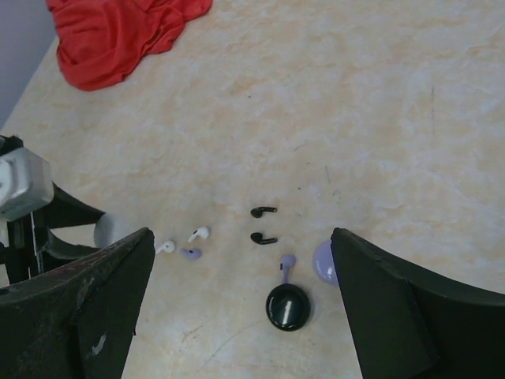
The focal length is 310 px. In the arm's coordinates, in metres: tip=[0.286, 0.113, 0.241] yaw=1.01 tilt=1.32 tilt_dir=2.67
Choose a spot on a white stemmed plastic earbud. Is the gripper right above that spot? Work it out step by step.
White stemmed plastic earbud: pixel (202, 232)
Going straight down, the gripper lands at: (312, 291)
Gap right in the image ≈ -0.137 m
Gap up in the image ≈ 0.078 m
Image right, in the arm's axes = (cos(yaw), sin(yaw)) = (cos(1.01), sin(1.01)) = (0.532, 0.847)
Image up, in the arm's axes = (-sin(yaw), cos(yaw)) = (-0.847, 0.532)
Move = gap right × image right + gap up × image up = -0.137 × (0.532, 0.847) + 0.078 × (-0.847, 0.532) = (-0.139, -0.075) m
New position = tip + move = (0.286, 0.113) + (-0.139, -0.075) = (0.147, 0.038) m
Distance to move = √((-0.139)² + (-0.075)²) = 0.158 m
Lined up (within 0.02 m)? 0.158 ≥ 0.02, so no
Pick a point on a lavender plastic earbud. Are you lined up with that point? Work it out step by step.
Lavender plastic earbud: pixel (192, 254)
Going straight down, the gripper lands at: (312, 291)
Gap right in the image ≈ -0.149 m
Gap up in the image ≈ 0.049 m
Image right, in the arm's axes = (cos(yaw), sin(yaw)) = (cos(1.01), sin(1.01)) = (0.532, 0.847)
Image up, in the arm's axes = (-sin(yaw), cos(yaw)) = (-0.847, 0.532)
Move = gap right × image right + gap up × image up = -0.149 × (0.532, 0.847) + 0.049 × (-0.847, 0.532) = (-0.121, -0.100) m
New position = tip + move = (0.286, 0.113) + (-0.121, -0.100) = (0.165, 0.013) m
Distance to move = √((-0.121)² + (-0.100)²) = 0.157 m
Lined up (within 0.02 m)? 0.157 ≥ 0.02, so no
